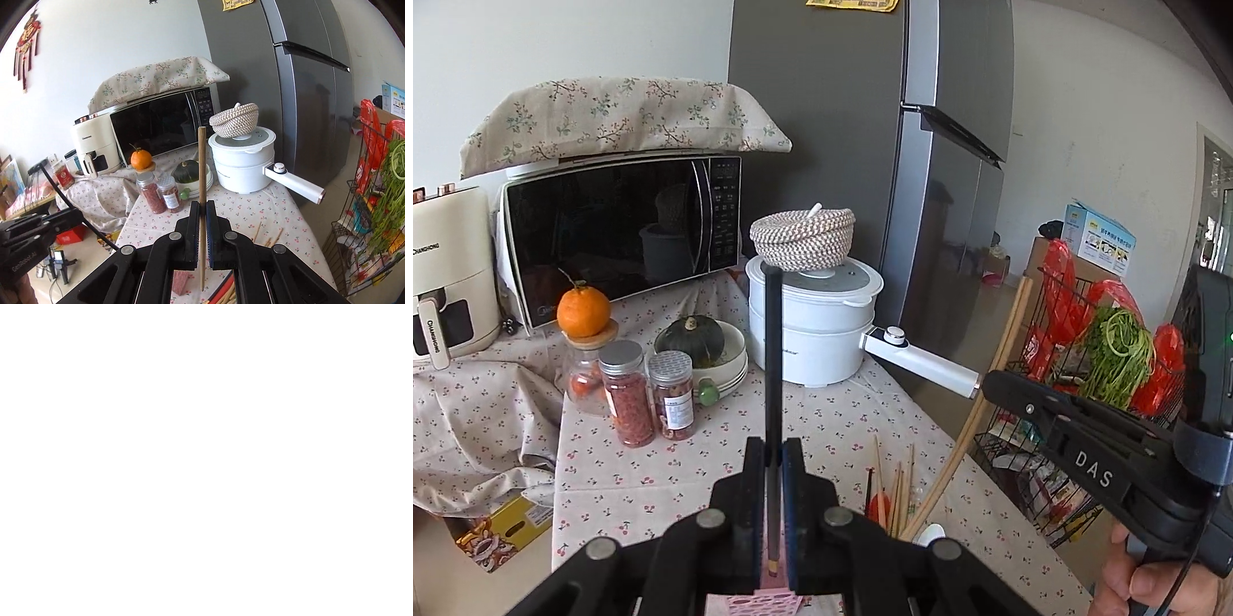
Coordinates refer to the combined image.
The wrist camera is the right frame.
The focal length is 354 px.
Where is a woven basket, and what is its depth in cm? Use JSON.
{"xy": [801, 236], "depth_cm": 49.9}
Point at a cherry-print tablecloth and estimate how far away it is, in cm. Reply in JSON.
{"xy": [649, 486], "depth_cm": 41.2}
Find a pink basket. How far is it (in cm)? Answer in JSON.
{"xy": [767, 600], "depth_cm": 25.0}
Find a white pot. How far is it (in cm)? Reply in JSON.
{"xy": [812, 327], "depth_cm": 52.5}
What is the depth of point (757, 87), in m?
0.705
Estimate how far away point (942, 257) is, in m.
0.749
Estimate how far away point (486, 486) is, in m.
0.471
